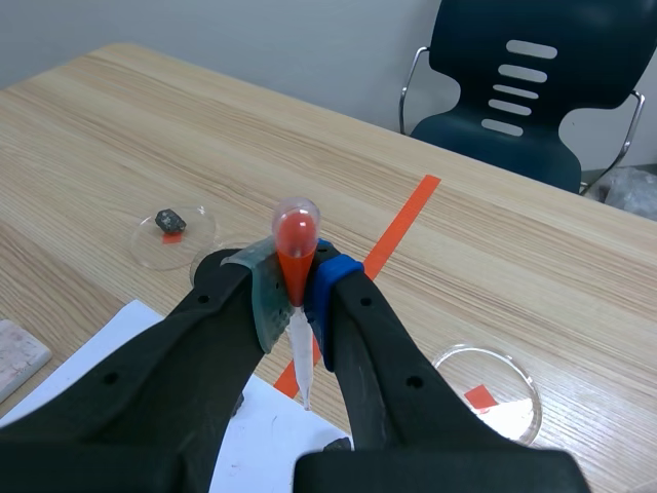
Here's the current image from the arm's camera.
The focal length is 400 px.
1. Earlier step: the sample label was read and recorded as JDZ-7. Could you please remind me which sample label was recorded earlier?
The sample label recorded earlier was JDZ-7.
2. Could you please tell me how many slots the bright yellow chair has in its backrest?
The chair is dark blue-green, not yellow; its backrest has four slots.
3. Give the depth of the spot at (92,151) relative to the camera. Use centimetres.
Around 53 centimeters
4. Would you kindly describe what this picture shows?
A black two-fingered gripper holds a small clear dropper with red inside above a light wooden table, which has clear round dishes, white paper and a strip of red-orange tape on it, with a dark chair behind.
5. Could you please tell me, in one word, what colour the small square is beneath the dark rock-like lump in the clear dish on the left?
Red
